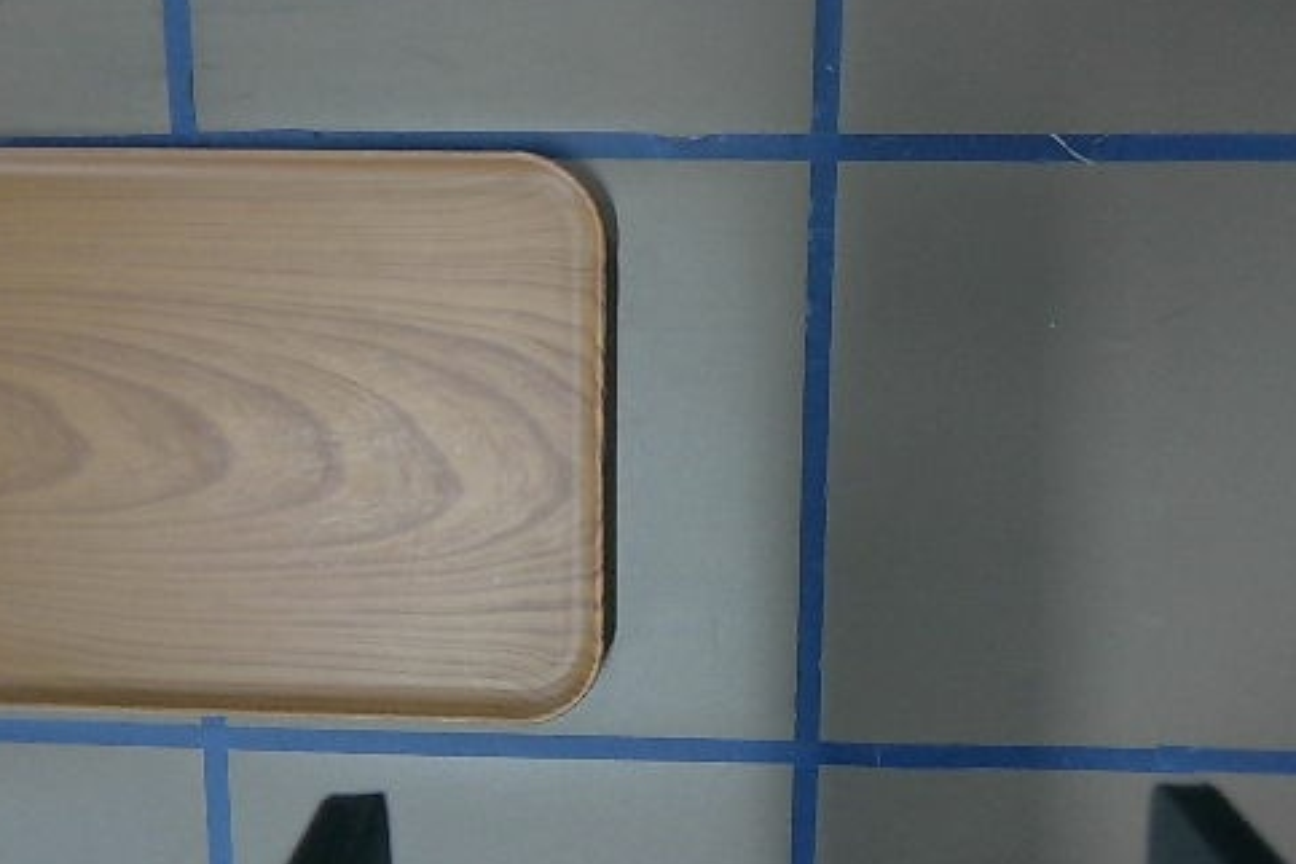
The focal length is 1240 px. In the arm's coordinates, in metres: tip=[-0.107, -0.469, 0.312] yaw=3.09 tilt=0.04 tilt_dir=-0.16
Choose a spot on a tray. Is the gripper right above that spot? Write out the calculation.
Tray: at (202, 430)
Spot straight below the gripper: (736, 432)
Offset right in the picture: about -0.209 m
Offset up in the picture: about 0.003 m
Picture right, in the arm's axes = (cos(yaw), sin(yaw)) = (cos(3.09), sin(3.09)) = (-0.999, 0.052)
Picture up, in the arm's axes = (-sin(yaw), cos(yaw)) = (-0.052, -0.999)
Move = offset right * picture right + offset up * picture up = -0.209 * (-0.999, 0.052) + 0.003 * (-0.052, -0.999) = (0.209, -0.014) m
Target = tip + move = (-0.107, -0.469) + (0.209, -0.014) = (0.102, -0.483) m
Distance to move = sqrt(0.209^2 + (-0.014)^2) = 0.209 m
Lined up (within 0.02 m)? 0.209 >= 0.02, so no
